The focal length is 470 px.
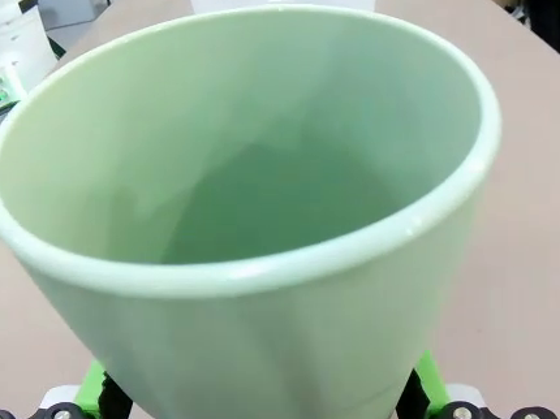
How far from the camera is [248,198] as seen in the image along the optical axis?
0.443ft

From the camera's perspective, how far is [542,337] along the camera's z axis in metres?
0.205

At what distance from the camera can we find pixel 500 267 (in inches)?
9.51

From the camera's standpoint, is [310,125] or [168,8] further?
[168,8]

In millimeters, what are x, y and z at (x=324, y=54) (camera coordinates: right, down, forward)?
(11, -37, 109)

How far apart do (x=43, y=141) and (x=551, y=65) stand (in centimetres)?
48.6

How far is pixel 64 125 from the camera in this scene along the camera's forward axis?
3.64 inches

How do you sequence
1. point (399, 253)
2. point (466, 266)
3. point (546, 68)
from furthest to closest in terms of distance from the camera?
point (546, 68)
point (466, 266)
point (399, 253)

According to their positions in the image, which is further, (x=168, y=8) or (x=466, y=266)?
(x=168, y=8)

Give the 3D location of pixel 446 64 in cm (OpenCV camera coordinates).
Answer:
(3.2, -2.8, 8.5)

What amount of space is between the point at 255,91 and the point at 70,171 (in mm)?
50

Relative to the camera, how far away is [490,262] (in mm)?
245

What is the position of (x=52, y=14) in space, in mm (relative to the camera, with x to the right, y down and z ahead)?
(-1903, -1642, 3443)

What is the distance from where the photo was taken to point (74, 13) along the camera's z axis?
345.8 centimetres

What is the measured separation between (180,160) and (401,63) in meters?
0.061

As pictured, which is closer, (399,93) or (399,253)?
(399,253)

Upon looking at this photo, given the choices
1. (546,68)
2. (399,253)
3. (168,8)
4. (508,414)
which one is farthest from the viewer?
(168,8)

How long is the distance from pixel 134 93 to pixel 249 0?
400 mm

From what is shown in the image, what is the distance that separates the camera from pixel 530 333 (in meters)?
0.208

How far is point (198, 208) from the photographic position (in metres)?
0.133

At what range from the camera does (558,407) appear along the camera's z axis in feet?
0.578

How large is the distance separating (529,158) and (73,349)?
0.320 meters

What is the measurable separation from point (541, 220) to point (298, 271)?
0.267 metres
